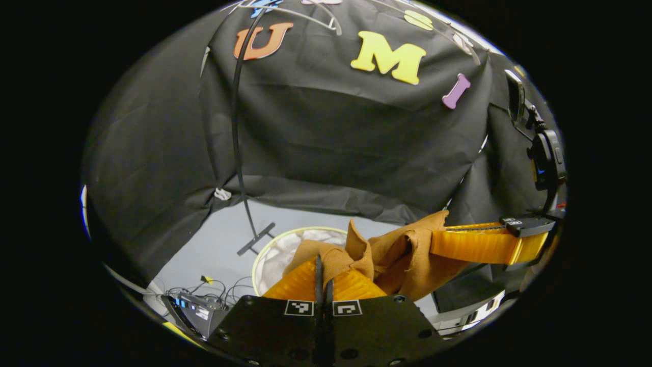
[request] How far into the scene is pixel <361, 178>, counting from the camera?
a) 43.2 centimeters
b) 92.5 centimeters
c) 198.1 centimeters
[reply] b
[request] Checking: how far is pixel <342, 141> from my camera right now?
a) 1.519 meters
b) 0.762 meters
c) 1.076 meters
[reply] b
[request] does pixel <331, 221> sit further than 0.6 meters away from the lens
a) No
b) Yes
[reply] b
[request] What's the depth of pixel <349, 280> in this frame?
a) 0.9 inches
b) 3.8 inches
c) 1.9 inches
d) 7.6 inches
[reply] b
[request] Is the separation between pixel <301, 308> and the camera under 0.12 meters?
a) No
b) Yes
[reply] b
